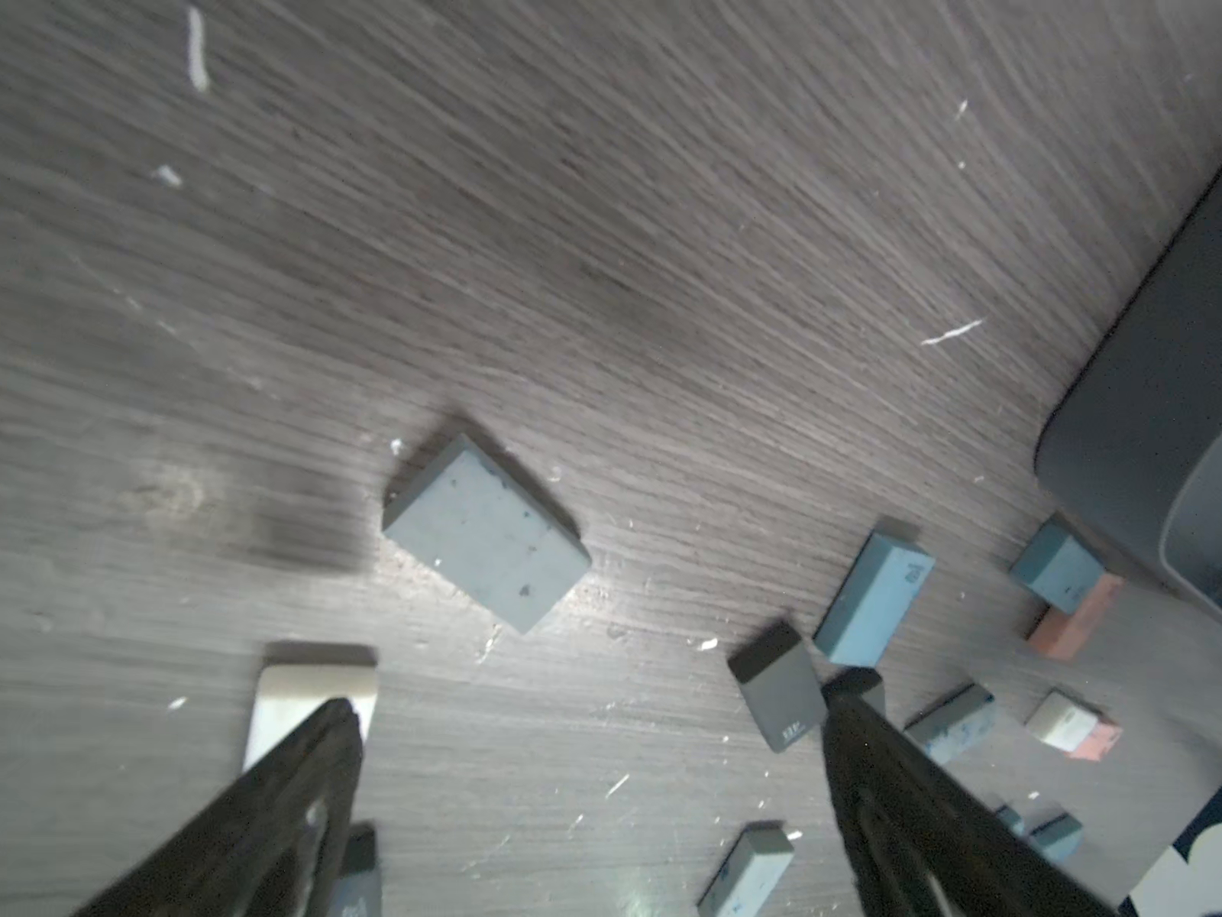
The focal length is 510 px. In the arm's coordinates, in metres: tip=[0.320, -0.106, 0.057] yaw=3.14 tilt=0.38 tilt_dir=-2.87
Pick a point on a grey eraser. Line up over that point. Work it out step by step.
Grey eraser: pixel (486, 533)
Spot straight below the gripper: (533, 615)
Gap right in the image: about -0.009 m
Gap up in the image: about 0.023 m
Image right, in the arm's axes = (cos(yaw), sin(yaw)) = (cos(3.14), sin(3.14)) = (-1.000, 0.002)
Image up, in the arm's axes = (-sin(yaw), cos(yaw)) = (-0.002, -1.000)
Move = gap right * image right + gap up * image up = -0.009 * (-1.000, 0.002) + 0.023 * (-0.002, -1.000) = (0.009, -0.023) m
New position = tip + move = (0.320, -0.106) + (0.009, -0.023) = (0.329, -0.129) m
Distance to move = sqrt(0.009^2 + (-0.023)^2) = 0.025 m
Lined up already (within 0.02 m)? 0.025 >= 0.02, so no
